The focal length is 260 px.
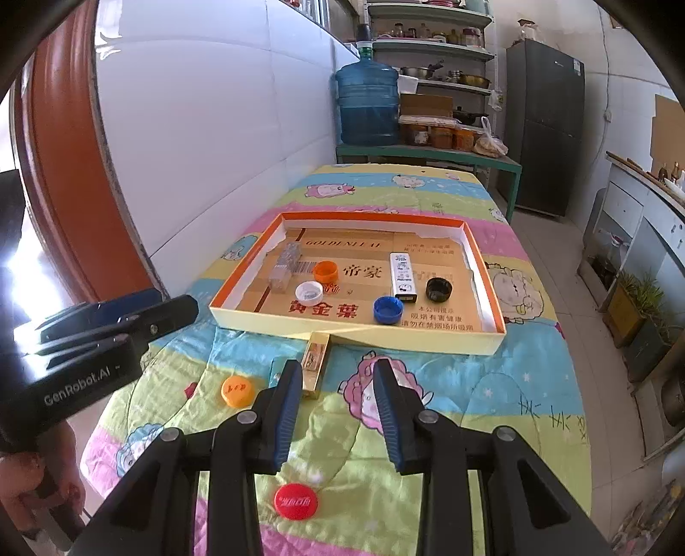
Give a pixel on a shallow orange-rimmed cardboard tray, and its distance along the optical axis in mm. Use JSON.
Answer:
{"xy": [355, 332], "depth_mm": 233}

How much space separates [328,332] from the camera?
243 millimetres

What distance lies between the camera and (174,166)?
27.5 cm

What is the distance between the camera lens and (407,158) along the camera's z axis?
3.498 feet

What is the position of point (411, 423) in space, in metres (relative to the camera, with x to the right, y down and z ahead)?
(0.023, 0.040, 0.076)

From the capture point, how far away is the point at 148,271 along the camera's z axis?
27.1 cm

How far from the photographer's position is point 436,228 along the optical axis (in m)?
0.378

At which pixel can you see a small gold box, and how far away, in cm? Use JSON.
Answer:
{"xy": [315, 364], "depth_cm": 22.0}

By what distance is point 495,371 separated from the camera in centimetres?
21.3

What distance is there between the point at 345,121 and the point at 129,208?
40.10 inches

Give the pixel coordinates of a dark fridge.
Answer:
[543,124]

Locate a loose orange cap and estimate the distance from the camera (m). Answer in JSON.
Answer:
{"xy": [236, 390], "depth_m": 0.209}

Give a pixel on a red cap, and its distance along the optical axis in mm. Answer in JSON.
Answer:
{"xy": [296, 501], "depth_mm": 139}

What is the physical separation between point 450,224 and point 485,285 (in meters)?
0.144

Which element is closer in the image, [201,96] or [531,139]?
[201,96]

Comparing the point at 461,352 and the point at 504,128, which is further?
the point at 504,128

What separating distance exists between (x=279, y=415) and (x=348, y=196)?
533mm

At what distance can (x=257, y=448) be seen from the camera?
67mm

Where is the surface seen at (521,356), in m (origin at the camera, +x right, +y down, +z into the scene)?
(0.187, 0.059, 0.219)

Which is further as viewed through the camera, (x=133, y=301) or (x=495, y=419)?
(x=495, y=419)

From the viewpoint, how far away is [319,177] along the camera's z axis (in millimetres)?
675

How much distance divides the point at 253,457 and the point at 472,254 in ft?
1.134
